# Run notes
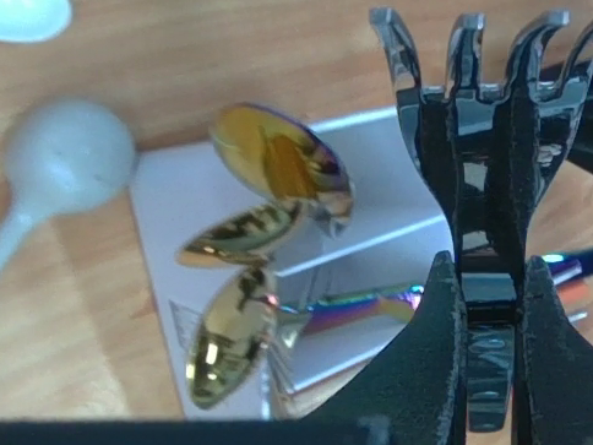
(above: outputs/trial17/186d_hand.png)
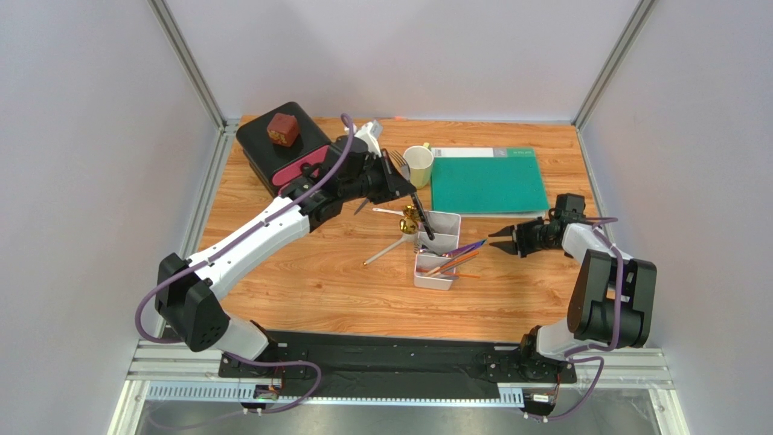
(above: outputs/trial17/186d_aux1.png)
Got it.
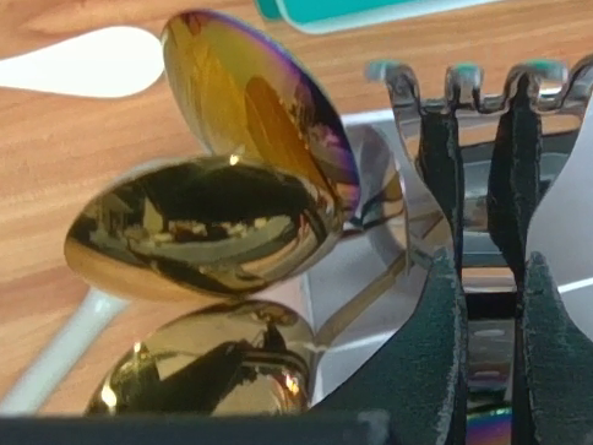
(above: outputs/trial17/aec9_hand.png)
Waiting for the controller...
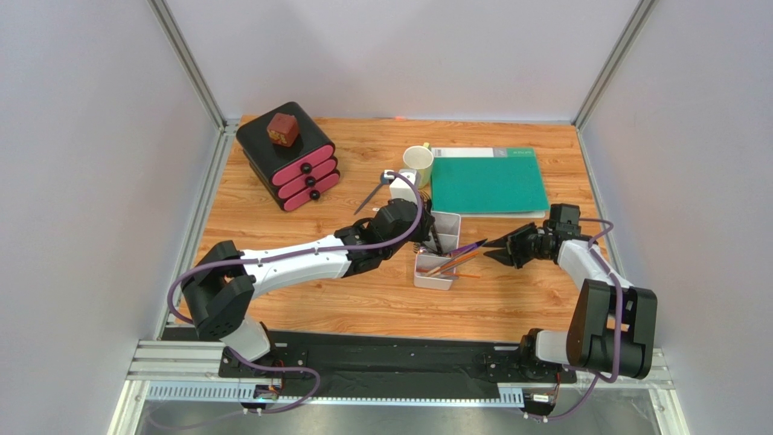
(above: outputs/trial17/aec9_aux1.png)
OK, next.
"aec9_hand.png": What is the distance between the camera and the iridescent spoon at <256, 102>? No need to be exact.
13 centimetres

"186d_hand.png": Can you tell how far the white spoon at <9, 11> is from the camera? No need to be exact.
34 centimetres

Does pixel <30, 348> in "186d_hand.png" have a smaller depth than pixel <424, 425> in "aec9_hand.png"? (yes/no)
no

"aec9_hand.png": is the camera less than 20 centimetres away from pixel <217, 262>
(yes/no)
yes

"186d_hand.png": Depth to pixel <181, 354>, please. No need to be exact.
38 centimetres

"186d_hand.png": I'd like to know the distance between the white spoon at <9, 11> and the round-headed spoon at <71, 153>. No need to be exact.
6 centimetres

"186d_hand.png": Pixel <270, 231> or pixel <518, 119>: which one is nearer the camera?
pixel <518, 119>

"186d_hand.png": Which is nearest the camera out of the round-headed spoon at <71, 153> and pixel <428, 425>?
pixel <428, 425>

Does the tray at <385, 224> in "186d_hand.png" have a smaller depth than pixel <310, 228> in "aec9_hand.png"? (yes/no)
no

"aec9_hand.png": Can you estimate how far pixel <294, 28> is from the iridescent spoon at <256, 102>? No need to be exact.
20 centimetres

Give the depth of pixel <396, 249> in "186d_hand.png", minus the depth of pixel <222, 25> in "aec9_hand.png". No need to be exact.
23 centimetres

